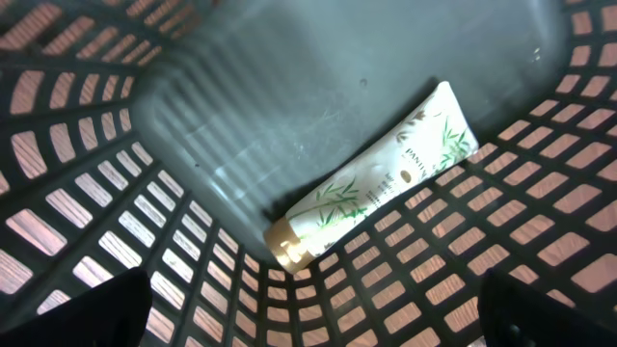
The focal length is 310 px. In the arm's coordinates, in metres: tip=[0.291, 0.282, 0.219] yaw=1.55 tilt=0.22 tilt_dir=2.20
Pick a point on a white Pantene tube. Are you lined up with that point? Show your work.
White Pantene tube: pixel (429, 143)
Where the gripper would land: (268, 141)
Gap right in the picture: about 0.134 m
Gap up in the picture: about 0.005 m
Picture right, in the arm's axes = (cos(yaw), sin(yaw)) = (cos(1.55), sin(1.55)) = (0.021, 1.000)
Picture up, in the arm's axes = (-sin(yaw), cos(yaw)) = (-1.000, 0.021)
Move = gap right * picture right + gap up * picture up = 0.134 * (0.021, 1.000) + 0.005 * (-1.000, 0.021) = (-0.002, 0.134) m
Goal = tip + move = (0.291, 0.282) + (-0.002, 0.134) = (0.289, 0.416) m
Length of the move = sqrt((-0.002)^2 + 0.134^2) = 0.134 m
Lined up (within 0.02 m)? 0.134 >= 0.02, so no
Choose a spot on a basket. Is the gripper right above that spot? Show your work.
Basket: pixel (131, 159)
Where the gripper would land: (268, 141)
Gap right in the picture: about -0.103 m
Gap up in the picture: about -0.002 m
Picture right, in the arm's axes = (cos(yaw), sin(yaw)) = (cos(1.55), sin(1.55)) = (0.021, 1.000)
Picture up, in the arm's axes = (-sin(yaw), cos(yaw)) = (-1.000, 0.021)
Move = gap right * picture right + gap up * picture up = -0.103 * (0.021, 1.000) + (-0.002) * (-1.000, 0.021) = (0.000, -0.103) m
Goal = tip + move = (0.291, 0.282) + (0.000, -0.103) = (0.291, 0.179) m
Length of the move = sqrt(0.000^2 + (-0.103)^2) = 0.103 m
Lined up (within 0.02 m)? 0.103 >= 0.02, so no
